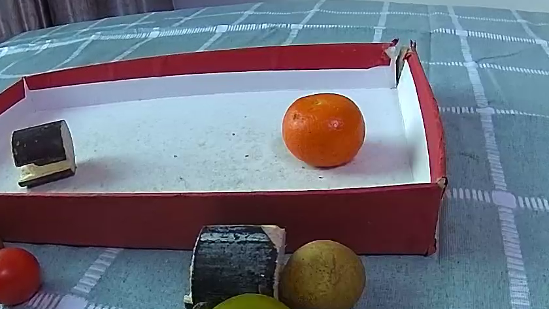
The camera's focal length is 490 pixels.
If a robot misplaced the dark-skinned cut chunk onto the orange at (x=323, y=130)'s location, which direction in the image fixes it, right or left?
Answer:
Left
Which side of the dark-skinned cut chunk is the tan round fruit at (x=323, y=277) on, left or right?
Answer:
Right
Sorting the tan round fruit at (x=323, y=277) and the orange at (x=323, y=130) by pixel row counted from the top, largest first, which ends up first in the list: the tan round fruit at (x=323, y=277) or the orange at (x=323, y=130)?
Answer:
The tan round fruit
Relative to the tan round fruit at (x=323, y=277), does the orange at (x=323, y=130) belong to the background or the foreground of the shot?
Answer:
The background
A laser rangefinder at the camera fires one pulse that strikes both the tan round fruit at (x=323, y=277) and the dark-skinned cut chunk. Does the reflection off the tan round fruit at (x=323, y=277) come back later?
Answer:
No
